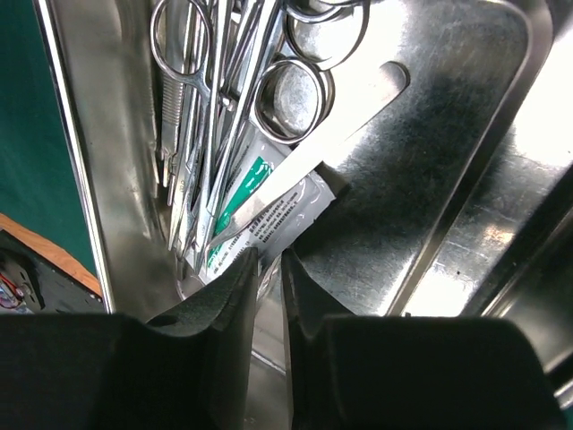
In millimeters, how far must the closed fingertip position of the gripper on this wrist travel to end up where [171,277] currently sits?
90

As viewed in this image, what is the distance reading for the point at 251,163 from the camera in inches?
5.12

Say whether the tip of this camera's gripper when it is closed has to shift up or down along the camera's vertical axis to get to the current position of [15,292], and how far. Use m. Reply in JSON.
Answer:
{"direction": "down", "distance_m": 0.070}

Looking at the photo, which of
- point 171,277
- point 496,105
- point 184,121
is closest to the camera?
point 496,105

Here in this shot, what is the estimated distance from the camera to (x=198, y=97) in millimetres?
133

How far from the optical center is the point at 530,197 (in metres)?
0.096

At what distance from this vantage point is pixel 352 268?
14.0 cm

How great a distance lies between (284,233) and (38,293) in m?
0.351

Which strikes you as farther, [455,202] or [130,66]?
[130,66]

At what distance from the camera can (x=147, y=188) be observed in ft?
0.563

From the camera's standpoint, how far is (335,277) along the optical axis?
14.7 centimetres

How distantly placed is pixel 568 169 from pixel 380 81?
0.054 m

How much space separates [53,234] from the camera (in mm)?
263

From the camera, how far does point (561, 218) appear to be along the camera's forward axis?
9.5 centimetres

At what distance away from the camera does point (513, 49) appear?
3.27 inches

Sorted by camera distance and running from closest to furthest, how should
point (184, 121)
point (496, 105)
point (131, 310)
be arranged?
point (496, 105) → point (184, 121) → point (131, 310)

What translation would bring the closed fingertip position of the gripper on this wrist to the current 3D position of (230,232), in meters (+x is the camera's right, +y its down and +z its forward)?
(-0.017, -0.011, 0.002)

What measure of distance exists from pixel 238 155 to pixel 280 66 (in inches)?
1.44

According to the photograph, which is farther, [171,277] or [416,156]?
[171,277]

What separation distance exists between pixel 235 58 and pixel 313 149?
0.129ft

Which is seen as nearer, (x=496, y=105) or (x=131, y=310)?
(x=496, y=105)

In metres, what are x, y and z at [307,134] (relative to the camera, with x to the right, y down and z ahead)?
(0.008, -0.026, 0.115)

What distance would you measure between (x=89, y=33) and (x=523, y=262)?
0.161m

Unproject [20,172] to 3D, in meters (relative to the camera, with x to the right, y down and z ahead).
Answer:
(-0.185, -0.028, 0.242)

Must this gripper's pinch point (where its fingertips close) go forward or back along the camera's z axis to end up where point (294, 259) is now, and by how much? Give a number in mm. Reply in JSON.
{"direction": "back", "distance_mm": 21}

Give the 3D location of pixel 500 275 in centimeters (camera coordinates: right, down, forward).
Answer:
(7.0, 2.0, 11.1)

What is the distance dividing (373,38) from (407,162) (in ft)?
0.124
